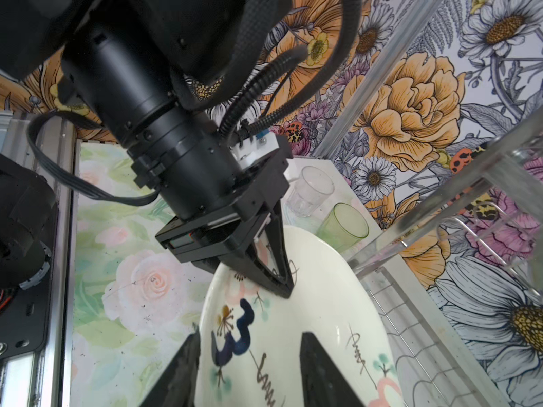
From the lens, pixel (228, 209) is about 11.8 centimetres away.
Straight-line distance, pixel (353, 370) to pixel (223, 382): 12.2 centimetres.
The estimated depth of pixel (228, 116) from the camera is 14.1 centimetres.
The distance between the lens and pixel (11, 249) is 16.9 centimetres.
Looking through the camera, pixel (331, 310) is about 21.5 centimetres away.
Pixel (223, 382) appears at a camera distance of 12.5 centimetres.
